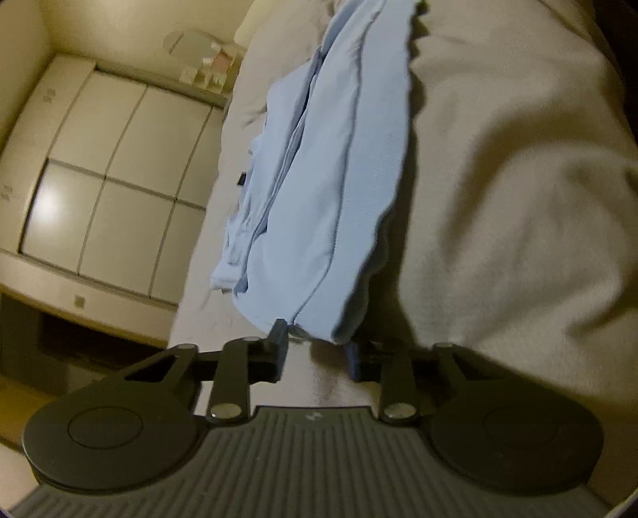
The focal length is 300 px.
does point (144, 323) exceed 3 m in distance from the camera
no
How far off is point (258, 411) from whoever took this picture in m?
roughly 0.06 m
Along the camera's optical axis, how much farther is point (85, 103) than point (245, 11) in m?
roughly 0.38 m
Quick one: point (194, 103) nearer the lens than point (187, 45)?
no
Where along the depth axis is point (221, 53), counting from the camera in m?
roughly 1.46 m
